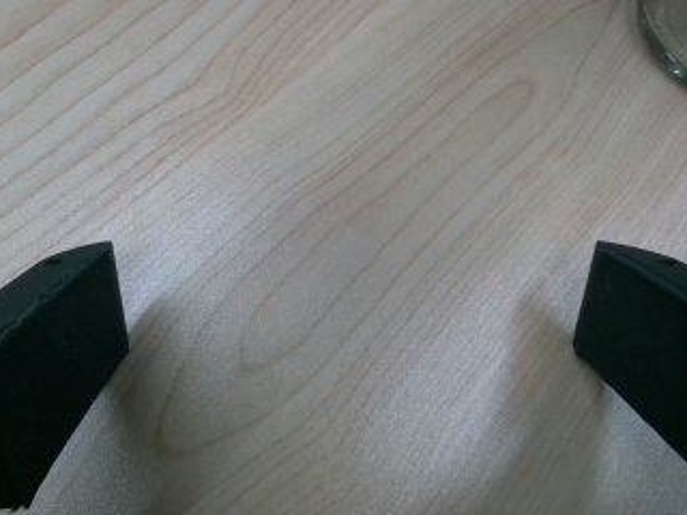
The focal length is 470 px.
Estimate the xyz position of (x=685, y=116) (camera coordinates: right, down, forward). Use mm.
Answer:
(88, -36, 126)

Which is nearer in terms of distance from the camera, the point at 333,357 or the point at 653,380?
the point at 653,380

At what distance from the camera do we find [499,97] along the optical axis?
125 mm

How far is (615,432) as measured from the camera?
0.093 meters

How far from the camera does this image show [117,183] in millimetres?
108

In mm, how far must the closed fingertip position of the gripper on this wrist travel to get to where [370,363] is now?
24

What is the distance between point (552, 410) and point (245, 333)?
0.206ft

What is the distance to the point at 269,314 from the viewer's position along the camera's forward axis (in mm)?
98

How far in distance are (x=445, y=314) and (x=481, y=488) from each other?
0.033 m

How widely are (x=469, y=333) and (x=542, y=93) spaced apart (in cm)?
7.1

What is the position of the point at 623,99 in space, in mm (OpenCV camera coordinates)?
(73, -42, 127)

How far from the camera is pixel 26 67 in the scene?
0.396 ft

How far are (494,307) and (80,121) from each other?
110 mm

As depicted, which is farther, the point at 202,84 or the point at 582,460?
the point at 202,84

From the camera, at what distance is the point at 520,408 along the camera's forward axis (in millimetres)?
93

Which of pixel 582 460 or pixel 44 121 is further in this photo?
pixel 44 121

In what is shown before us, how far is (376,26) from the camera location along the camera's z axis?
0.438 feet

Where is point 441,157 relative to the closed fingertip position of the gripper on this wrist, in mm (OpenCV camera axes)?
(22, -32, 2)

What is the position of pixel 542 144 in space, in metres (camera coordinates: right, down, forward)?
(0.049, -0.028, 0.120)

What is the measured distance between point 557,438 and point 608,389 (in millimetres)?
15

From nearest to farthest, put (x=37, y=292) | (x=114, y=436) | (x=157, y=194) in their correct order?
(x=37, y=292) < (x=114, y=436) < (x=157, y=194)

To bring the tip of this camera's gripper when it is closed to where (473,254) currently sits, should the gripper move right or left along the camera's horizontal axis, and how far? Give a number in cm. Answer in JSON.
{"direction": "right", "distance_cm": 2.7}

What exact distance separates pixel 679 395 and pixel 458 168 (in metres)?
0.065

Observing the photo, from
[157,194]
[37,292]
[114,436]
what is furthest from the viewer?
[157,194]

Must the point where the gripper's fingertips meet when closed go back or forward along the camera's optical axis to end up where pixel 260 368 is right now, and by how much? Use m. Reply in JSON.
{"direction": "back", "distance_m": 0.021}

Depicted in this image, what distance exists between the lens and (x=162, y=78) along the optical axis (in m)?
0.122

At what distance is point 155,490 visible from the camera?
83 millimetres
